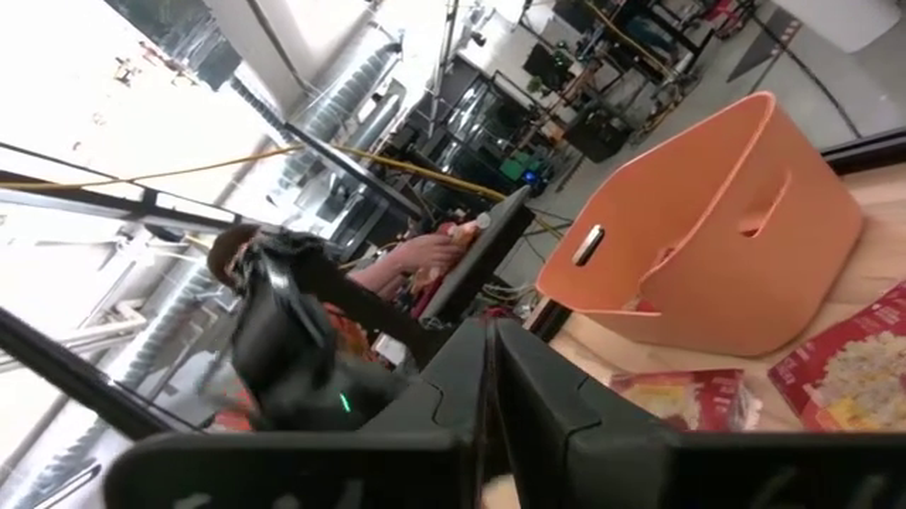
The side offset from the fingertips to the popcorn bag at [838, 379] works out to 22 centimeters right.
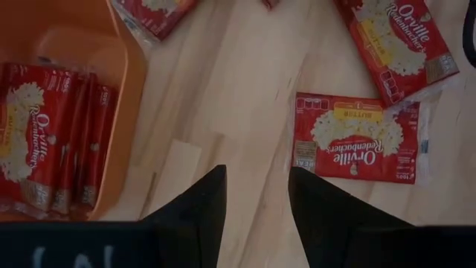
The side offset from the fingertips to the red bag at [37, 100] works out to 24 centimeters left.
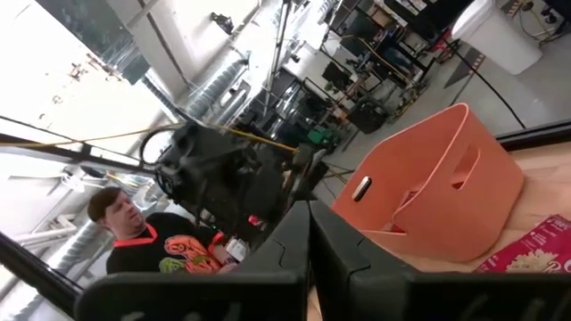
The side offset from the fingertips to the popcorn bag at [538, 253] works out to 24 centimeters right.
